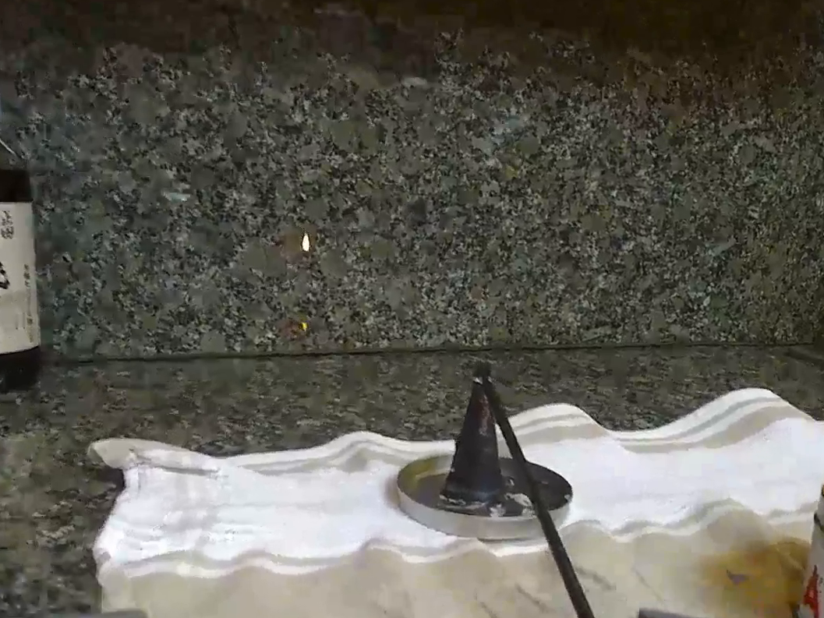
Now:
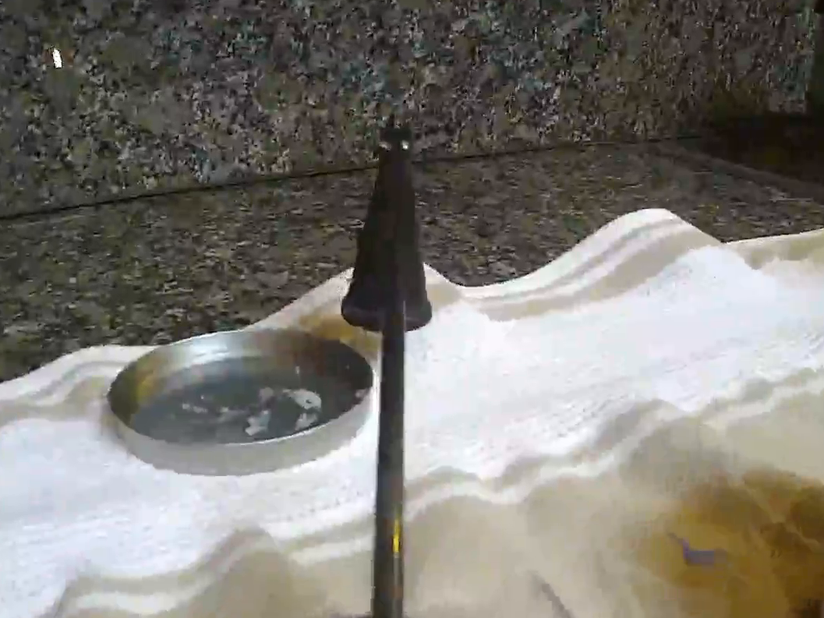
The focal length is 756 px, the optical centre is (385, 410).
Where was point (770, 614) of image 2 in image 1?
[772, 601]
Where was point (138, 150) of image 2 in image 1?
[379, 319]
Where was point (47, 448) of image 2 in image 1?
[347, 483]
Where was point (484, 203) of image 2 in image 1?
[636, 381]
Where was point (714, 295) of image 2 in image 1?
[793, 449]
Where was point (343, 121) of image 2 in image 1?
[531, 311]
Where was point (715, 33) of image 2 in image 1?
out of view
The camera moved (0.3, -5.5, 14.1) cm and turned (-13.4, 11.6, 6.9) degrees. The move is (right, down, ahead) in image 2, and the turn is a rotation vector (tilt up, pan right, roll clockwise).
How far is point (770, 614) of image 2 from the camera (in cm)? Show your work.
Same point in image 1: (772, 601)
Lens distortion: too large to triangulate
Depth by eye ≈ 16.5 cm
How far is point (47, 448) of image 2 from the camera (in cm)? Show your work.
Same point in image 1: (347, 483)
Lens distortion: small
Without the rotation = (347, 483) rotated by (13.4, -11.6, -6.9) degrees = (188, 318)
Parallax in x = 188 − 47 = 141 px
Pixels from centre = 188 − 385 = -197 px
Depth = (focal length × move right − pixels from centre × move ahead) ÷ parallax = (756 × 0.3 − (-197) × 14.1) ÷ 141 = (226.8 − (-2777.7)) ÷ 141 = 3004.5 ÷ 141 = 21.3 cm
